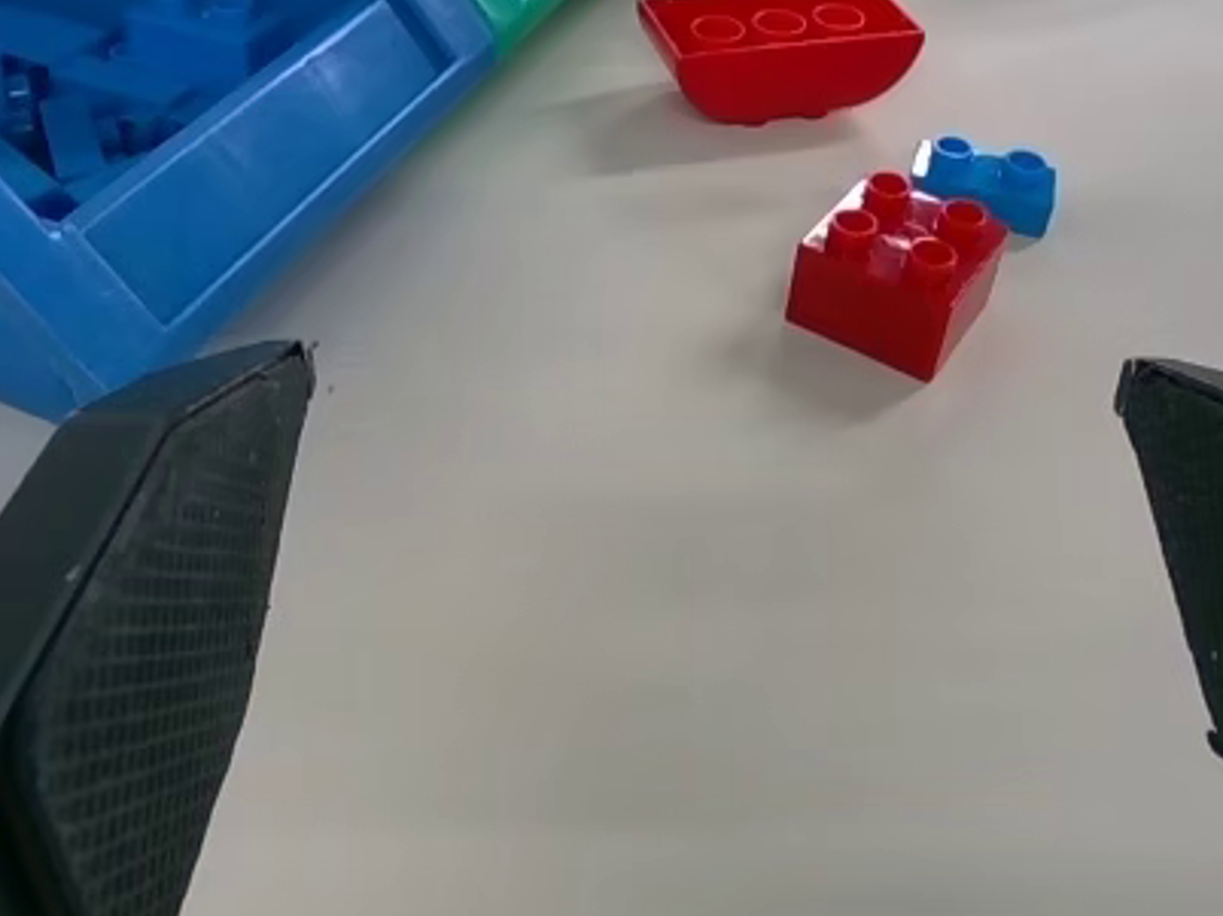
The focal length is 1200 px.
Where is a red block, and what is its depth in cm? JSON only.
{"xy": [898, 266], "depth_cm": 22.4}
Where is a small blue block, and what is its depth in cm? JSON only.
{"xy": [68, 114], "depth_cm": 25.6}
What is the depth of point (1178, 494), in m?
0.09
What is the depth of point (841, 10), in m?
0.30
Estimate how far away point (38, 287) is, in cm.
17.8
